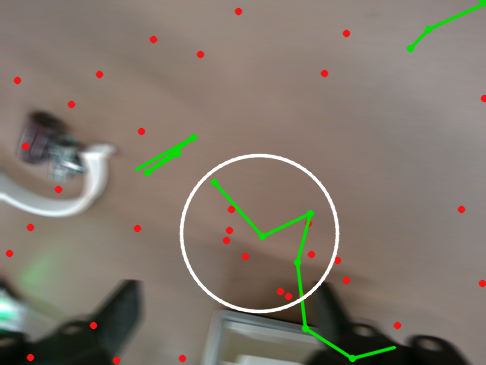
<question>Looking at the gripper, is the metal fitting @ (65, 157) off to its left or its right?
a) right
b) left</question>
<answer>b) left</answer>
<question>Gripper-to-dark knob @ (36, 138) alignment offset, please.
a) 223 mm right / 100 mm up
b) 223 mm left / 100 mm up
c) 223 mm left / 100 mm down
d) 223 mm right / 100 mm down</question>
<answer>b) 223 mm left / 100 mm up</answer>
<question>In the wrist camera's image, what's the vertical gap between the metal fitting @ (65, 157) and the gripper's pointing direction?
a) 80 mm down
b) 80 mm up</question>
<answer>b) 80 mm up</answer>
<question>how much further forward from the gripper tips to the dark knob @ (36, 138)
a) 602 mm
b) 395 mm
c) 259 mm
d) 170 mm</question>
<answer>d) 170 mm</answer>
